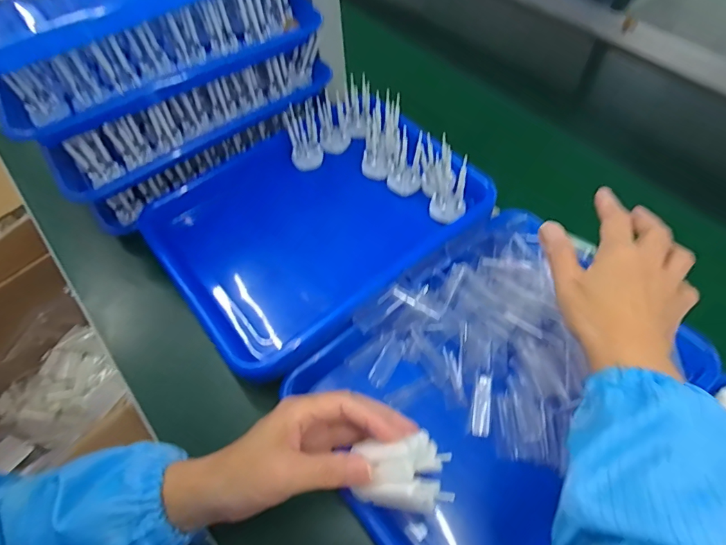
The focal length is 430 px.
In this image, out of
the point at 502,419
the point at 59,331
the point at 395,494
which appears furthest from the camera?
the point at 59,331

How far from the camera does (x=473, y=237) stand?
0.465 meters

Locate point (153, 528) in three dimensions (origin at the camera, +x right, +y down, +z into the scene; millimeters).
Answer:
(-143, 175, 298)

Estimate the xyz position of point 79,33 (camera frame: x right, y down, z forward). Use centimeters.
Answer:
(-23.9, -20.1, 36.6)

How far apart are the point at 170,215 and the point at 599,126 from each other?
1344 mm

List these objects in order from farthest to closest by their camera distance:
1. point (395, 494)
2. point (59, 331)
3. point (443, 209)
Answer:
point (59, 331), point (443, 209), point (395, 494)

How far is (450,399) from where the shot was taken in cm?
40.5

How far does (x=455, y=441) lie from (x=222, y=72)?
43.8cm

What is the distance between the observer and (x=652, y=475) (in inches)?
8.33

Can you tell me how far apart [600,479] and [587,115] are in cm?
138.0

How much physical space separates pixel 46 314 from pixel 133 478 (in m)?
0.658

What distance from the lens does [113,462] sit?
32.8 centimetres

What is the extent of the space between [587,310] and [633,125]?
132.6cm

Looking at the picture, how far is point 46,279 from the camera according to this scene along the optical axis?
0.767 metres

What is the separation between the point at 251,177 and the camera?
20.52 inches

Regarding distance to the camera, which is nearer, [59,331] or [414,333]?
[414,333]

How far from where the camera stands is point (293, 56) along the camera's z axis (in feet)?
1.721

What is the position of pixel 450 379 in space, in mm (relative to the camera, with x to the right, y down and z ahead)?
(82, 100, 408)

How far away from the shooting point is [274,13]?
18.65 inches

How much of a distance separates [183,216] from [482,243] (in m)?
0.339

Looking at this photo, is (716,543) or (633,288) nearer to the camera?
(716,543)

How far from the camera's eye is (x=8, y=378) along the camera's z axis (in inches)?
32.80

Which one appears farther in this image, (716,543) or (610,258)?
(610,258)
